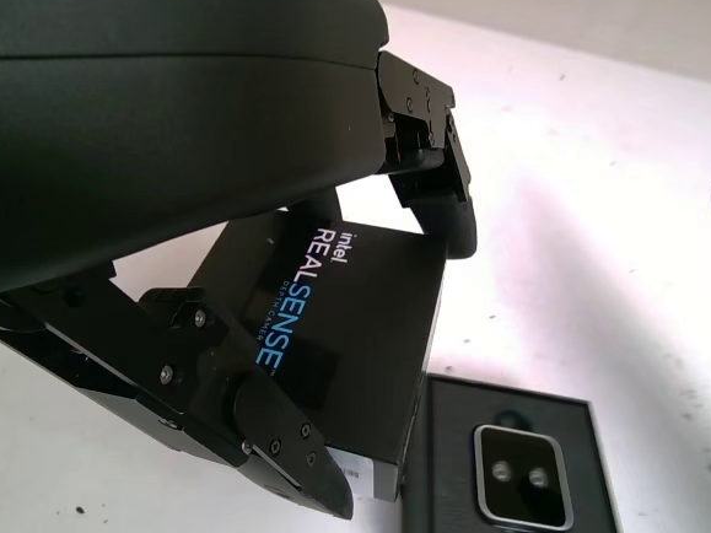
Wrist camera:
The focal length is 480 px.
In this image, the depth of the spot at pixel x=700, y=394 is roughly 32.2 centimetres.
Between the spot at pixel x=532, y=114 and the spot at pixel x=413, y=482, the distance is 38.5 centimetres.
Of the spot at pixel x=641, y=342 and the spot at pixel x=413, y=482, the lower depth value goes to the spot at pixel x=413, y=482.
